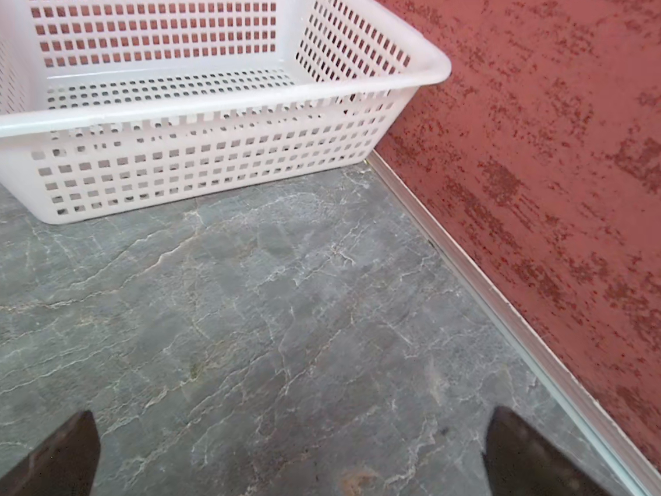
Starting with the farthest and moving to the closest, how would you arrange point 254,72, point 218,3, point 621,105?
point 254,72, point 218,3, point 621,105

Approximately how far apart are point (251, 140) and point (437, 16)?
22.6 cm

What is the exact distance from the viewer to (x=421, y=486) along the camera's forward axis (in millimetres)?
218

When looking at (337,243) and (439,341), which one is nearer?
(439,341)

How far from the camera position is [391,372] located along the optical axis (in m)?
0.253

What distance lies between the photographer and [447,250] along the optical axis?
401 millimetres

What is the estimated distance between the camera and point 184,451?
0.198 metres

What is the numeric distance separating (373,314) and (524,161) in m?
0.175

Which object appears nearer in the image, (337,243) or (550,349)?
(337,243)

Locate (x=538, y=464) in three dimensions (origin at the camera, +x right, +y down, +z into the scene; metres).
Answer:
(0.039, 0.038, 0.085)

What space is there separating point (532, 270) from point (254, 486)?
0.890 ft

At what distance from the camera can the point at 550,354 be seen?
0.355 m

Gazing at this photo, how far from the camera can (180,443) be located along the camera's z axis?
0.200 metres

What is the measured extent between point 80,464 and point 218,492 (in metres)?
0.122

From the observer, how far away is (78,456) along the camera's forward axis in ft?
0.282

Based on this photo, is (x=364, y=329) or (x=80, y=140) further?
(x=364, y=329)

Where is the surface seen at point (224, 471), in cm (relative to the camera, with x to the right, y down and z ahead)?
(-5.3, 10.2, 19.8)

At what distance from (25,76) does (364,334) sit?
1.140 ft

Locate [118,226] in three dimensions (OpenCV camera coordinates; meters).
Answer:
(-0.155, -0.015, 0.270)

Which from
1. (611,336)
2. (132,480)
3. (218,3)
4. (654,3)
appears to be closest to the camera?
(132,480)

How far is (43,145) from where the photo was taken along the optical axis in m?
0.187

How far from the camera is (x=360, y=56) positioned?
1.222 ft

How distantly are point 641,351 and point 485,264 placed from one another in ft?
0.405
